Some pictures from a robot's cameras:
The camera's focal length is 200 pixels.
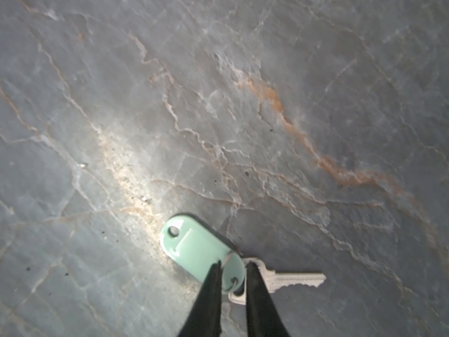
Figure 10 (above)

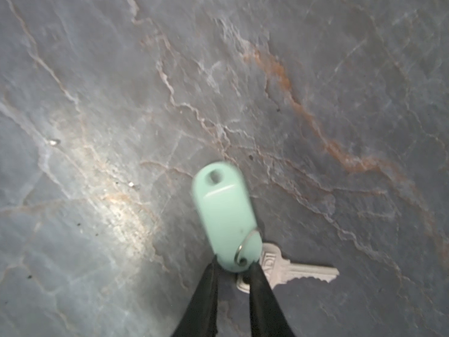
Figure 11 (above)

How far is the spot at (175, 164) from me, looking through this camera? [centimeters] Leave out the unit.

9

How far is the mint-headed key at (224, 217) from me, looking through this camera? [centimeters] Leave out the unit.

9

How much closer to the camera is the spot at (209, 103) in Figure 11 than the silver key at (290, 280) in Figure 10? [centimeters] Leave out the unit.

2

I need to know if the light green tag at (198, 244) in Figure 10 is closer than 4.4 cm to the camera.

No.

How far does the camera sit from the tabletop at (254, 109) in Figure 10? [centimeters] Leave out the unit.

10

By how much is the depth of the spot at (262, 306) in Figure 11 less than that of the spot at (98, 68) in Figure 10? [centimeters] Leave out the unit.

3

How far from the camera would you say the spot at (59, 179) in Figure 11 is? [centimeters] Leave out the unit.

9

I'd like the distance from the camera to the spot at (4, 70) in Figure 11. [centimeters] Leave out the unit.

8

